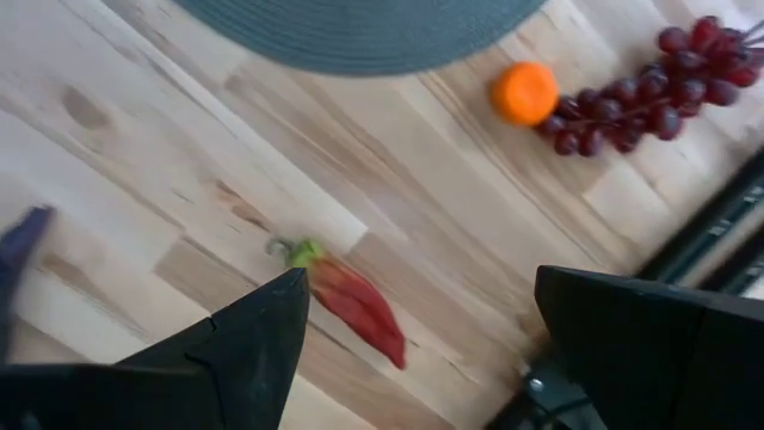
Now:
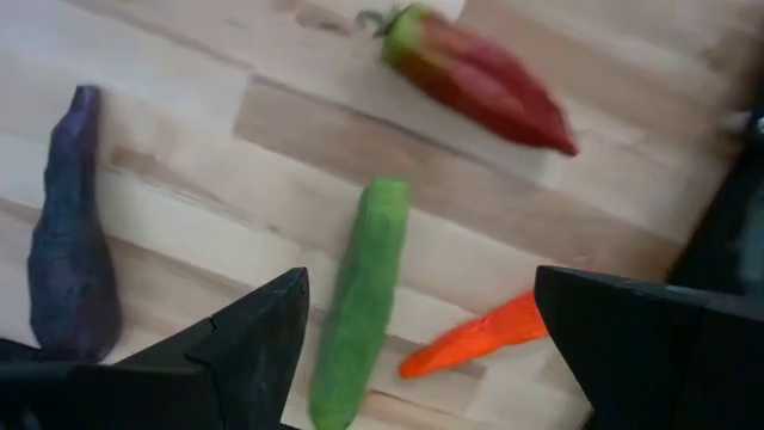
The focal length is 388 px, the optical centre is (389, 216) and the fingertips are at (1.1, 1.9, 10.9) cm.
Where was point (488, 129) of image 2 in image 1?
[352, 330]
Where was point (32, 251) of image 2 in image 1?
out of view
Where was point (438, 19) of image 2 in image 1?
[330, 263]
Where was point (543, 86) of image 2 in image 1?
[390, 322]
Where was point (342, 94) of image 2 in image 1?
[250, 271]
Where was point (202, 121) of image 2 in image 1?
[130, 256]
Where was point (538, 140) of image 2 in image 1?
[382, 350]
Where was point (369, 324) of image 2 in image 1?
out of view
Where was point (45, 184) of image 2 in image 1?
out of view
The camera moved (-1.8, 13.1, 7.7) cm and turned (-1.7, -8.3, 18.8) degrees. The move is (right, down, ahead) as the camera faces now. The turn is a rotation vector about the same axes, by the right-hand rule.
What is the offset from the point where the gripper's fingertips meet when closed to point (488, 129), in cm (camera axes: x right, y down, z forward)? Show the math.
Same point in image 1: (352, 330)
Lens distortion: small
Without the rotation = (352, 330) rotated by (1.7, 8.3, -18.8) degrees = (444, 315)
Disparity in y = 315 − 129 = 186 px
Pixels from centre = 315 − 216 = 99 px
Depth = (focal length × move down − pixels from centre × move ahead) / disparity = (388 × 13.1 − 99 × 7.7) / 186 = (5082.8 − 762.3) / 186 = 4320.5 / 186 = 23.2 cm
Right of the camera = (x − centre x) × depth / focal length = (488 − 389) × 23.2 / 388 = 5.9 cm
Down from the camera = (y − centre y) × depth / focal length = (129 − 216) × 23.2 / 388 = -5.2 cm
Offset = (right, down, depth) − fingertips = (5.9, -5.2, 23.2) − (1.1, 1.9, 10.9) = (4.8, -7.1, 12.3) cm
Between the fingers? no
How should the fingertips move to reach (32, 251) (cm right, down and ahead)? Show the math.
Same point in image 1: out of view, so can't triangulate
Depth ≈ 21.5 cm
Right of the camera ≈ -20.1 cm
Down from the camera ≈ 2.0 cm
Offset = (right, down, depth) − fingertips = (-20.1, 2.0, 21.5) − (1.1, 1.9, 10.9) = (-21.2, 0.1, 10.6) cm
Between the fingers? no
